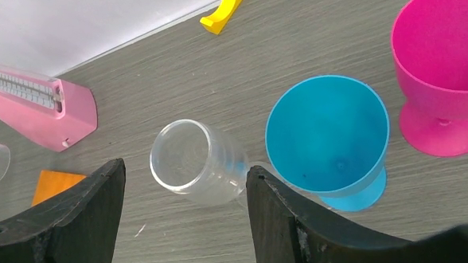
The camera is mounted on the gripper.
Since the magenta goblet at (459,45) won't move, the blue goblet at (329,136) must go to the right in the image to meet it.
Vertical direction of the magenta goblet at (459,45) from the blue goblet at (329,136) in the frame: up
